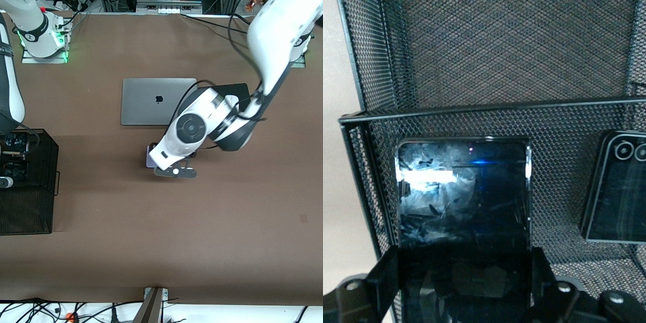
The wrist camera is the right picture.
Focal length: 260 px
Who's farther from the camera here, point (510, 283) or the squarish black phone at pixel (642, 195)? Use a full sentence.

Of the pair point (510, 283) and the squarish black phone at pixel (642, 195), the one farther out is the squarish black phone at pixel (642, 195).

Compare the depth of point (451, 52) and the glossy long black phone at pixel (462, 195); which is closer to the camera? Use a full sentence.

Weighing point (451, 52) against the glossy long black phone at pixel (462, 195) for camera distance, the nearer is the glossy long black phone at pixel (462, 195).

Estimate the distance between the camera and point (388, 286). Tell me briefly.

The camera is separated from point (388, 286) by 13.0 centimetres.

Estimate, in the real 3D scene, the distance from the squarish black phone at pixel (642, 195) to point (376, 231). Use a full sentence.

A straight line from the squarish black phone at pixel (642, 195) to point (376, 231) would be 19.3 centimetres long.

